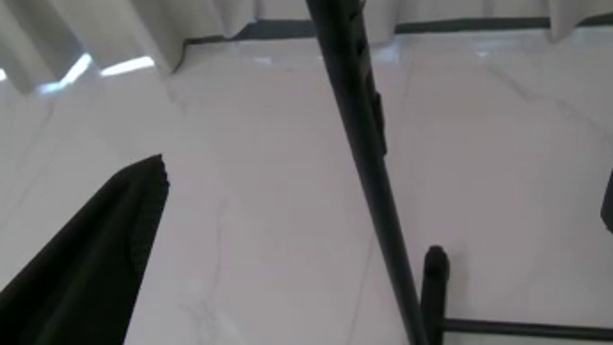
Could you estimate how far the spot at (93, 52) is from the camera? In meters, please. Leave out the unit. 1.513
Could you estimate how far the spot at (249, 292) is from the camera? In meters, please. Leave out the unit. 0.993
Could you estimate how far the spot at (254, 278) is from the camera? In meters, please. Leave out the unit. 1.010
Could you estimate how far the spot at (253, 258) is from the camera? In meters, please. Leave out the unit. 1.038
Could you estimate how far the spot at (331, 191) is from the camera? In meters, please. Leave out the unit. 1.097
